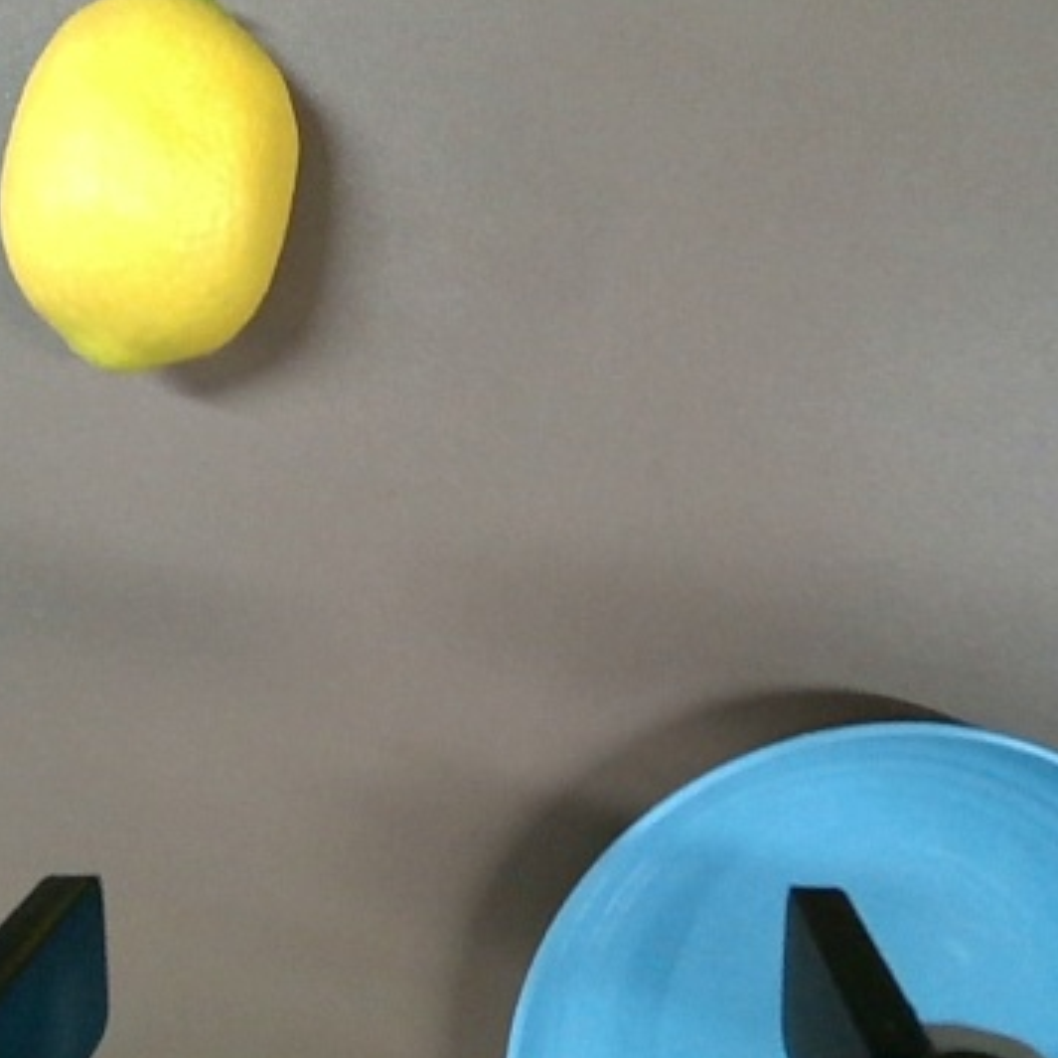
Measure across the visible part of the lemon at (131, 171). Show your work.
True size ≈ 6.2 cm
Endpoints: (1, 171), (296, 171)
Size in the image = 296 − 1 = 295 px
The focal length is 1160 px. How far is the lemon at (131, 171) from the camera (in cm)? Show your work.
Distance = focal length × true size ÷ size in the image = 1160 × 6.2 ÷ 295 = 24.4 cm
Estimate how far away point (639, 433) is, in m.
0.303
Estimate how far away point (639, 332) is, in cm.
30.0
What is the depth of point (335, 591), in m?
0.307
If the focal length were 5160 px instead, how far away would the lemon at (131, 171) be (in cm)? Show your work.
Distance = focal length × true size ÷ size in the image = 5160 × 6.2 ÷ 295 = 108.4 cm
